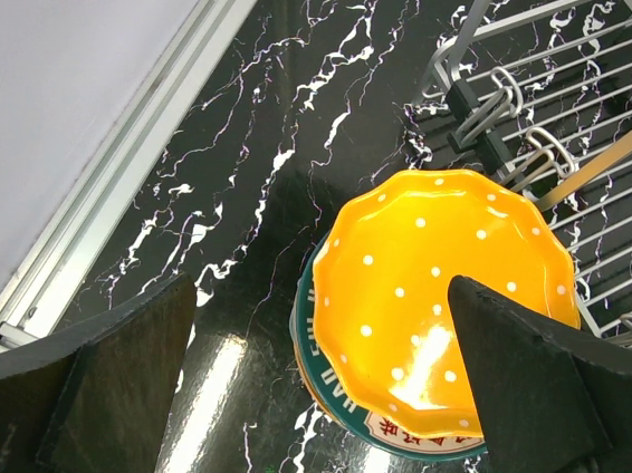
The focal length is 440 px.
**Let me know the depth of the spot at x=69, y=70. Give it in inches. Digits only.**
15.8

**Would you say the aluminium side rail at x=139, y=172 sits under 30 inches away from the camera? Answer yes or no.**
yes

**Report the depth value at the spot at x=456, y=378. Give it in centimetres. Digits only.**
31.4

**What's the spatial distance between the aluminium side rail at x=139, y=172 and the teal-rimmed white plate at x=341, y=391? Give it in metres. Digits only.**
0.287

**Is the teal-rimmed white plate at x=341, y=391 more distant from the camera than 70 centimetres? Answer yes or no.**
no

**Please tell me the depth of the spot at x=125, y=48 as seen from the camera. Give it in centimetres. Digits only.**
45.4

